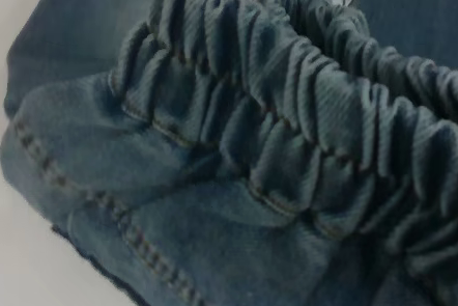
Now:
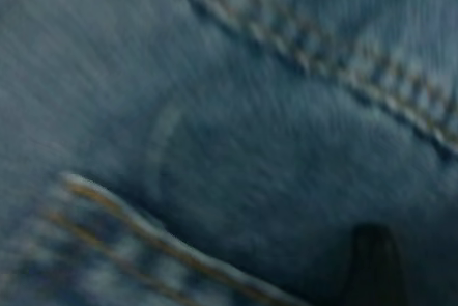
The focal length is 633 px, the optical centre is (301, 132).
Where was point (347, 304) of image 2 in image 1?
on the gripper
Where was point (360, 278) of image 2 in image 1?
on the gripper
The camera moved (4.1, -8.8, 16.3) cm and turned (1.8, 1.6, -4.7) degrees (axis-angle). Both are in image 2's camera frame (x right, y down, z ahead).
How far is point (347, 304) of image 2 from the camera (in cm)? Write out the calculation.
Same point in image 1: it moves with the camera, so can't triangulate
Depth by eye ≈ 9.8 cm
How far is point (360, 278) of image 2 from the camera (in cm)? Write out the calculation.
Same point in image 1: it moves with the camera, so can't triangulate
Depth by eye ≈ 10.6 cm
